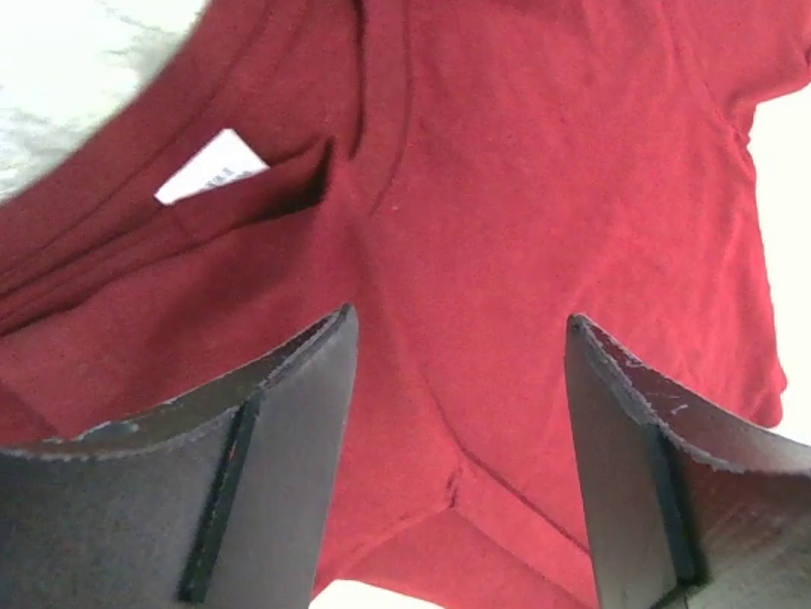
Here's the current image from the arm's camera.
I need to know whether the white label located at 224,163 is less than 4.3 cm from the hand's fingertips. Yes or no?
Answer: No.
How far to go forward till I'm level with the t-shirt located at 494,90?
Answer: Looks like 12.9 cm.
The t-shirt located at 494,90, left or right of the fingertips, and how much?
Answer: 0.9 cm right, roughly.
